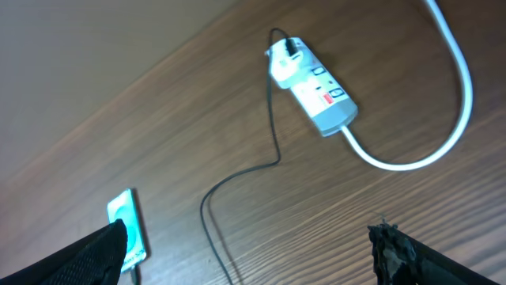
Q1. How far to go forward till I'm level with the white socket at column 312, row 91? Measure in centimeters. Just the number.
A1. 34.0

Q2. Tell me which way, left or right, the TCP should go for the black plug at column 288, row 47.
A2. right

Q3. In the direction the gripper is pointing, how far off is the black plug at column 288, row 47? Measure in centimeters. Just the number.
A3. 37.0

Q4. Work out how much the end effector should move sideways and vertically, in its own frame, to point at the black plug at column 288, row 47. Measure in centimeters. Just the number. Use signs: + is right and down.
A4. (6.0, -3.7)

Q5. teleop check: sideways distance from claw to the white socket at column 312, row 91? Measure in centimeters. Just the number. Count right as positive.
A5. 9.8

